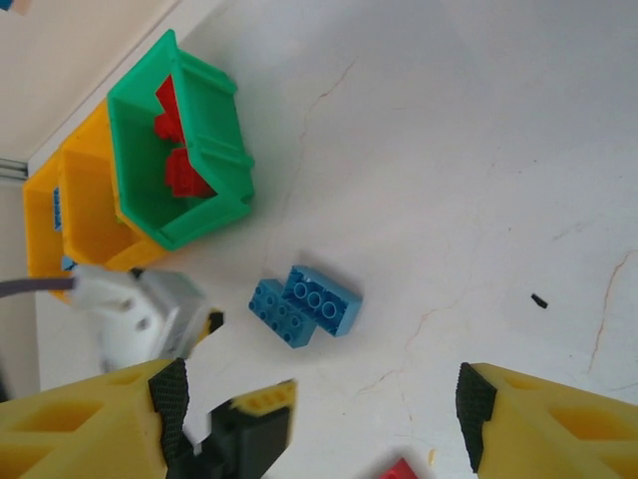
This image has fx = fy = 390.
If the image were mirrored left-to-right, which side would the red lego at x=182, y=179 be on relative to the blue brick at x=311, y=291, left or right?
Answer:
right
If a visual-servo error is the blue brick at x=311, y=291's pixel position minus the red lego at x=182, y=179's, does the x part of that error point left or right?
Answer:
right
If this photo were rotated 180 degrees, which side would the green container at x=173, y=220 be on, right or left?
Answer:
right
